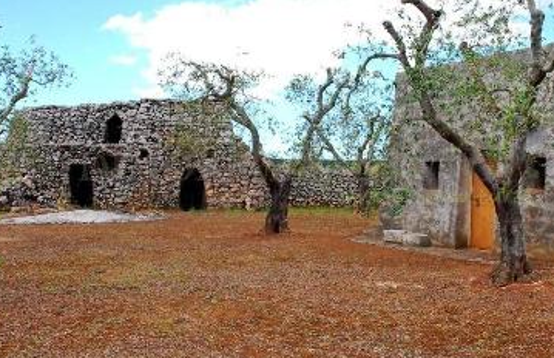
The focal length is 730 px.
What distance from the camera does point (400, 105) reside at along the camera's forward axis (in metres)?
22.4

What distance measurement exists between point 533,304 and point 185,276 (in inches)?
258

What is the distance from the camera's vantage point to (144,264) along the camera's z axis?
16.3 m

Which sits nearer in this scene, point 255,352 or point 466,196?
point 255,352

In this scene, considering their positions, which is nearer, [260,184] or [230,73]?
[230,73]

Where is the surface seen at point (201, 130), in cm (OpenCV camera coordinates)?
(-302, -195, 2928)

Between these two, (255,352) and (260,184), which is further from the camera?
(260,184)

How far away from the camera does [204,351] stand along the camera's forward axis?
888 centimetres

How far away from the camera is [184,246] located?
66.8 ft

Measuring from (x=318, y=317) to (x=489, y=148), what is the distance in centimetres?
485

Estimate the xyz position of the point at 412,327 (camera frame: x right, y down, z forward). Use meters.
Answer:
(1.90, 2.08, 10.13)

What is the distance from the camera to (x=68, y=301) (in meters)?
11.9

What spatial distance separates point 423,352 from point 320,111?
51.5 ft

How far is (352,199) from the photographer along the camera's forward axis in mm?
40486

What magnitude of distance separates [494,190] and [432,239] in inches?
272

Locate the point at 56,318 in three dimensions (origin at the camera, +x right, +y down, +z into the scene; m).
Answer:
(-3.19, 2.02, 10.71)

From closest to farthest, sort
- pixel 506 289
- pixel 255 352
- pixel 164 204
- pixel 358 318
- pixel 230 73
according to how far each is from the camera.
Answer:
pixel 255 352 < pixel 358 318 < pixel 506 289 < pixel 230 73 < pixel 164 204

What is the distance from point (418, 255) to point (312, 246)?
3378 millimetres

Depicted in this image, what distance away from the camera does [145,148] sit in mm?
36973

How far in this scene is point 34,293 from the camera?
12.6 meters

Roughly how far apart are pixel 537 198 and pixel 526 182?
0.61m

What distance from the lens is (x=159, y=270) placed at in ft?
50.3

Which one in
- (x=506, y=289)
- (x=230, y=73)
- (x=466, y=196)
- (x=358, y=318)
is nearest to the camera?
(x=358, y=318)
